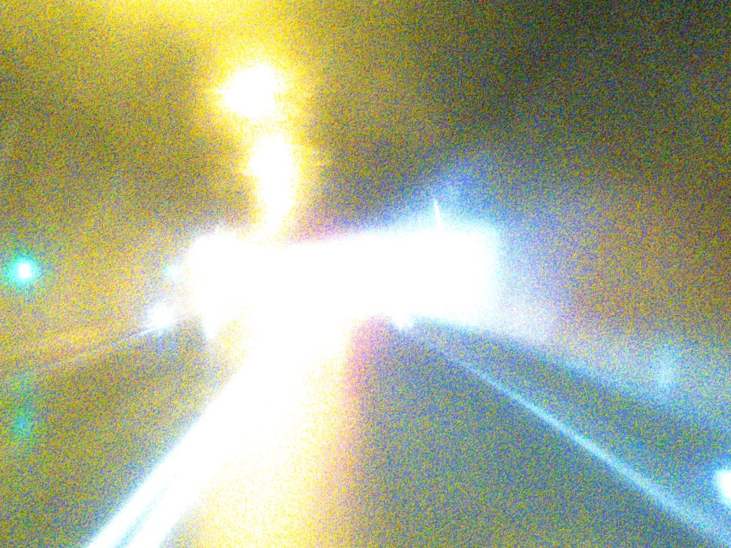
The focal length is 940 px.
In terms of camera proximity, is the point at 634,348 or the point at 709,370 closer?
the point at 709,370

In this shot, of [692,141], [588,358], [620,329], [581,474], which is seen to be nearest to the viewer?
[581,474]

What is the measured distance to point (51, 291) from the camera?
21141 millimetres

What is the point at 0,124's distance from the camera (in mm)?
16616

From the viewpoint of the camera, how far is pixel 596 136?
1411cm

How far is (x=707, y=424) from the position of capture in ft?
30.4

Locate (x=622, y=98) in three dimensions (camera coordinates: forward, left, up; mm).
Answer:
(12409, -3407, 2221)

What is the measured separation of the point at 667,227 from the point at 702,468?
512 centimetres

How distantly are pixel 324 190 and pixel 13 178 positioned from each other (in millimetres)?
23002

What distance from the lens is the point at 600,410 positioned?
31.2ft

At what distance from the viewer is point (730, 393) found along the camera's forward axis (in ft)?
30.4

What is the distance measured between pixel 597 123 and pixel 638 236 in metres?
1.76

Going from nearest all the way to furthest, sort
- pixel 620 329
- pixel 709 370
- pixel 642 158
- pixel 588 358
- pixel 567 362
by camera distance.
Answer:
pixel 709 370
pixel 642 158
pixel 620 329
pixel 588 358
pixel 567 362

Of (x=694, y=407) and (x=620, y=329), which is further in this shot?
(x=620, y=329)

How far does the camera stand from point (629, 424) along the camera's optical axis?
9057 mm

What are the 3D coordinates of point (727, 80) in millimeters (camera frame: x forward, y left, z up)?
(9432, -3651, 1858)

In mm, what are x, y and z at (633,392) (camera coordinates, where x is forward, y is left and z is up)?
(11538, -3296, -1386)

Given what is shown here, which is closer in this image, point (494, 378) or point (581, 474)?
point (581, 474)

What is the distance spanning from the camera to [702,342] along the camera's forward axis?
10166mm

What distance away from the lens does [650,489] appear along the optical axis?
7.01m

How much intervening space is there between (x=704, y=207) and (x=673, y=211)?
944 mm

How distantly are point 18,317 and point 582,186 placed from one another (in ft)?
37.8

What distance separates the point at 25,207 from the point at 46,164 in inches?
42.8
